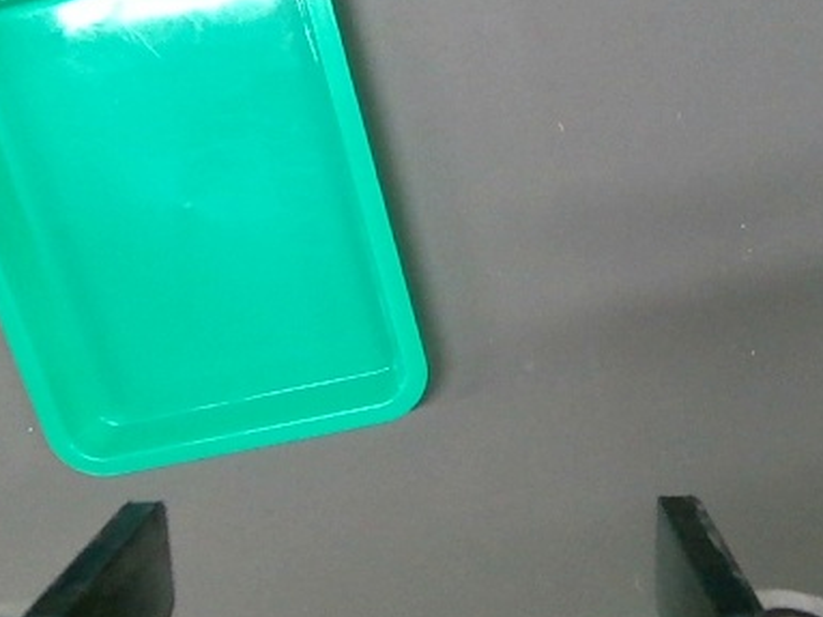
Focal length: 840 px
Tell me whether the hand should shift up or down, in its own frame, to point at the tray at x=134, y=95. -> up
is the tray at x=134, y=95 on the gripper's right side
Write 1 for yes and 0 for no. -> 0
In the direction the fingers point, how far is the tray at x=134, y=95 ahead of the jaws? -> 37.3 centimeters
